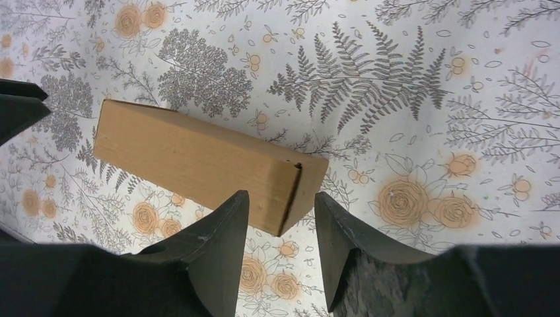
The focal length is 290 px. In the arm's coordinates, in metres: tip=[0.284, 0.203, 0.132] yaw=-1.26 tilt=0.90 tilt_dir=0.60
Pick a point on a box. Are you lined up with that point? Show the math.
Box: at (199, 158)
Going straight down, the gripper lands at: (306, 186)
Gap right in the image ≈ -0.076 m
Gap up in the image ≈ 0.019 m
Image right, in the arm's axes = (cos(yaw), sin(yaw)) = (cos(-1.26), sin(-1.26)) = (0.306, -0.952)
Image up, in the arm's axes = (-sin(yaw), cos(yaw)) = (0.952, 0.306)
Move = gap right × image right + gap up × image up = -0.076 × (0.306, -0.952) + 0.019 × (0.952, 0.306) = (-0.005, 0.078) m
Goal = tip + move = (0.284, 0.203) + (-0.005, 0.078) = (0.279, 0.281) m
Distance to move = √((-0.005)² + 0.078²) = 0.078 m
Lined up (within 0.02 m)? 0.078 ≥ 0.02, so no
